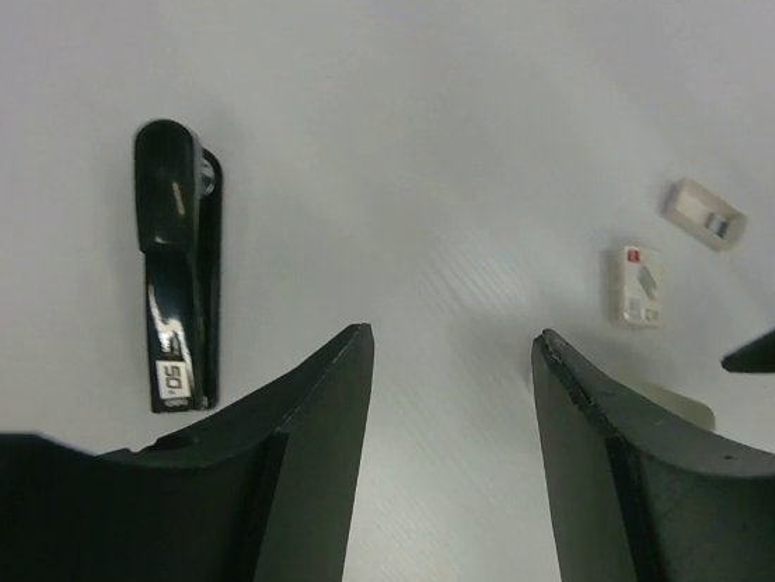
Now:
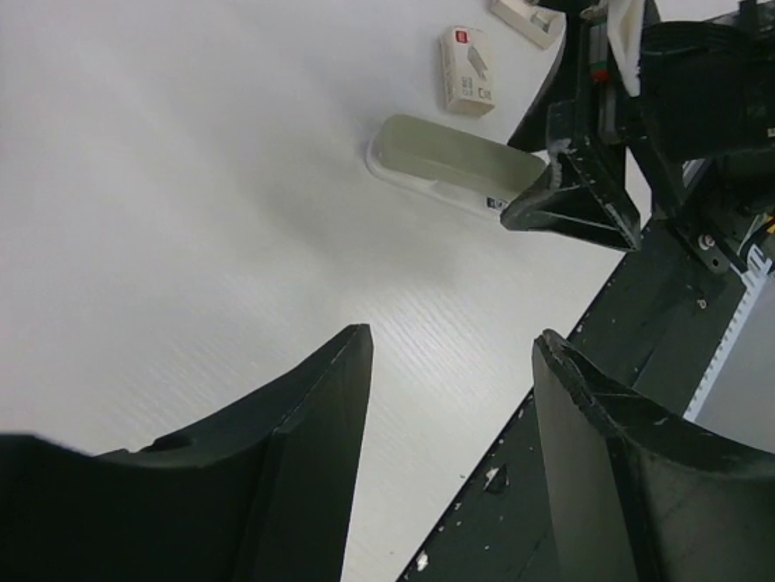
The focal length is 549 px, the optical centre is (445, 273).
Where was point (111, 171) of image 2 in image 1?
hidden
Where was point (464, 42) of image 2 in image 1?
[635, 262]
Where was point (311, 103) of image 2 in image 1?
[482, 326]
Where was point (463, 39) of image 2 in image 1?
[634, 259]
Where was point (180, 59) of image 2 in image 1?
[372, 291]
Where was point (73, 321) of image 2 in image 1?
hidden
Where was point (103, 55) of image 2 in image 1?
[311, 292]
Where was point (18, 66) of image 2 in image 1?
[249, 308]
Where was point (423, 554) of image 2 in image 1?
out of view
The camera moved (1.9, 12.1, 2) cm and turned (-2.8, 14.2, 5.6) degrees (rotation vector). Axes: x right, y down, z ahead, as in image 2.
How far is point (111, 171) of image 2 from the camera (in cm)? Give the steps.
Same point in image 1: hidden, so can't triangulate
Depth by eye ~ 27.4 cm
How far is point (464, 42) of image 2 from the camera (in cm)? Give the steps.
Same point in image 1: (635, 262)
Lens distortion: small
With the camera's turn undone = (635, 262) rotated by (2.8, -14.2, -5.6) degrees = (489, 225)
Shift in y = 225 - 42 = 183 px
Pixels from centre = 225 - 273 = -48 px
Depth = (focal length * move down - pixels from centre * move ahead) / shift = (549 * 12.1 - (-48) * 2) / 183 = (6642.9 - (-96)) / 183 = 6738.9 / 183 = 36.8 cm
